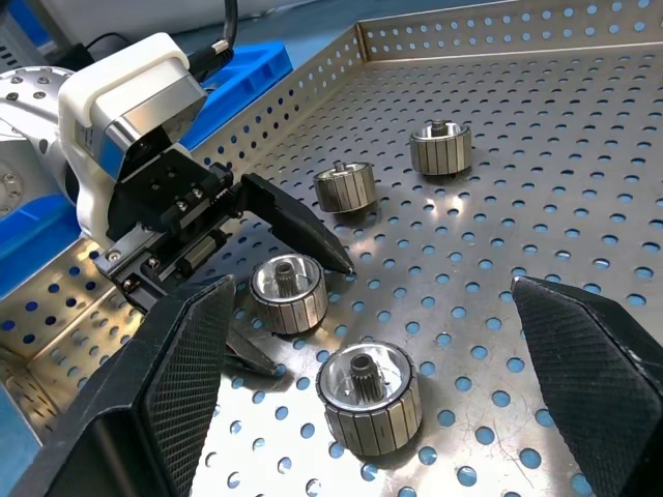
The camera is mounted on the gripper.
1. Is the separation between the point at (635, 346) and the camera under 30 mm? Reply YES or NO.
NO
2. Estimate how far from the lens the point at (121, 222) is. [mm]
191 mm
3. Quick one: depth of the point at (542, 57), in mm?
340 mm
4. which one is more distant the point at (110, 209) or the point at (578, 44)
the point at (578, 44)
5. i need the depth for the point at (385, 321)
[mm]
198 mm
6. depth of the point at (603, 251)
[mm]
189 mm
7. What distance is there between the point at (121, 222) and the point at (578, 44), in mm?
365 mm
